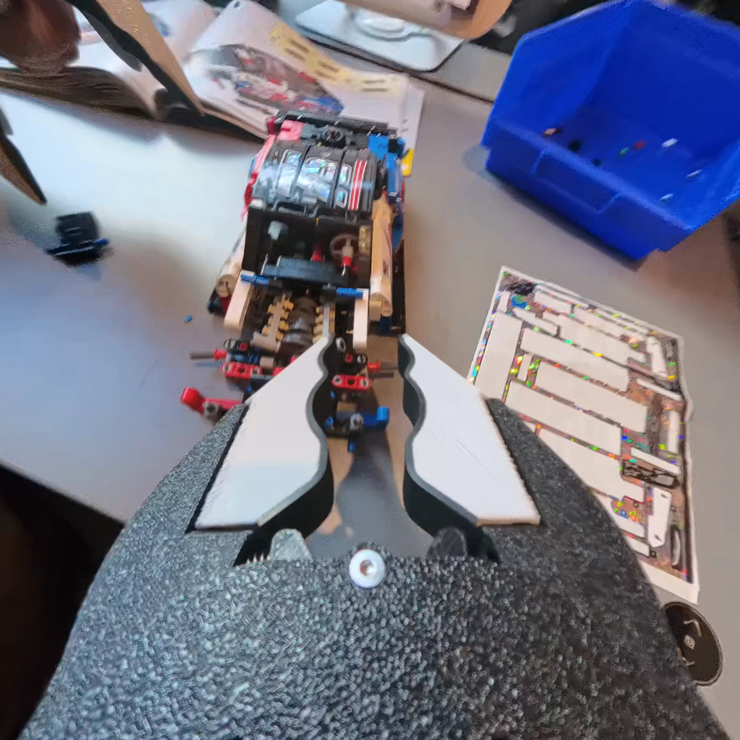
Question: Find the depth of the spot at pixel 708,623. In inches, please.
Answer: 7 in or so.

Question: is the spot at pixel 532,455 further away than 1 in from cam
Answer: yes

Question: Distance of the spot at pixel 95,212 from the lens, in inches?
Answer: I'd estimate 10 in.

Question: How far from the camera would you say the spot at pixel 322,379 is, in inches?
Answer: Depth: 4 in.

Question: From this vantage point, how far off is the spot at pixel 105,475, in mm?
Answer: Roughly 173 mm.

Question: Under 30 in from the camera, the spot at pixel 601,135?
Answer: yes

